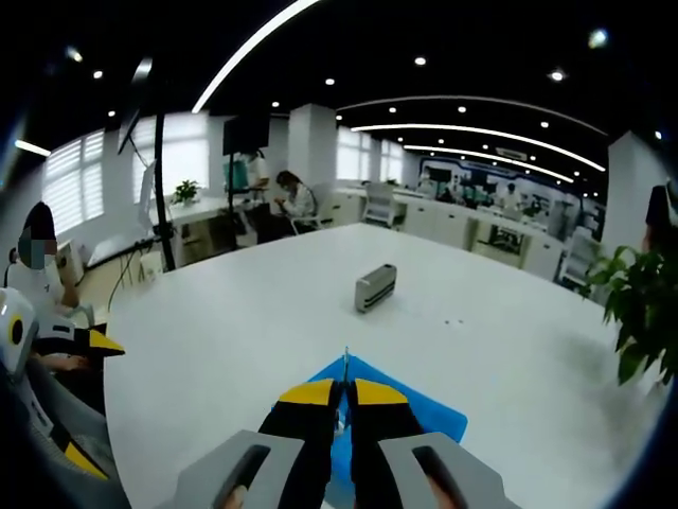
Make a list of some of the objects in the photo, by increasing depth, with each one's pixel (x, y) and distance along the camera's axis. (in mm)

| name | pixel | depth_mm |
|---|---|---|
| black monitor | [246, 134] | 1463 |
| white cabinet | [450, 227] | 2333 |
| green potted plant | [185, 192] | 2352 |
| white office chair | [321, 192] | 2509 |
| white cabinet | [420, 220] | 2575 |
| white office chair | [380, 207] | 2941 |
| white cabinet | [346, 209] | 3407 |
| black monitor | [478, 177] | 4462 |
| black monitor | [434, 174] | 4803 |

